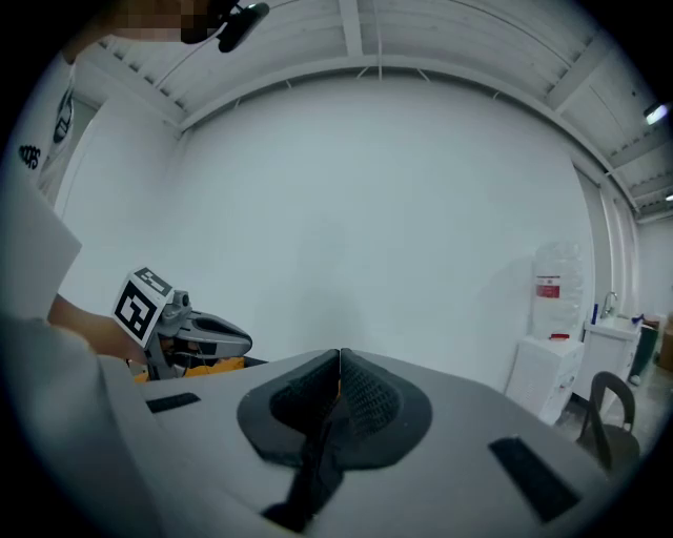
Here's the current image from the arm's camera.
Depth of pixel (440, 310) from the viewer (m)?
0.717
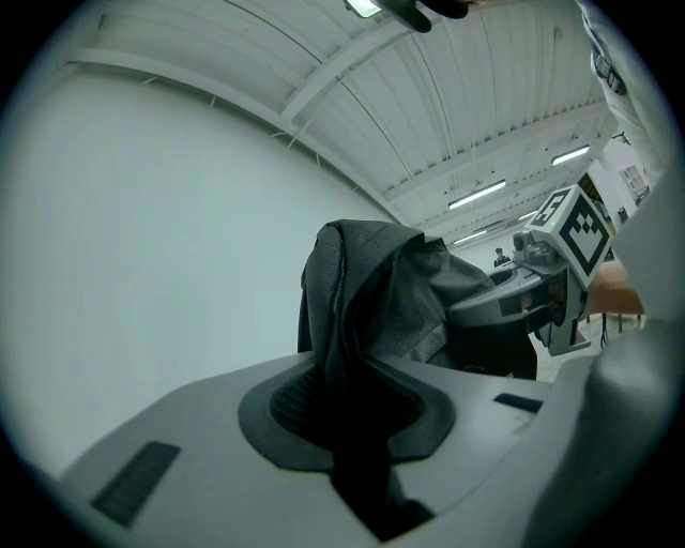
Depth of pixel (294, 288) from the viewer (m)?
0.983
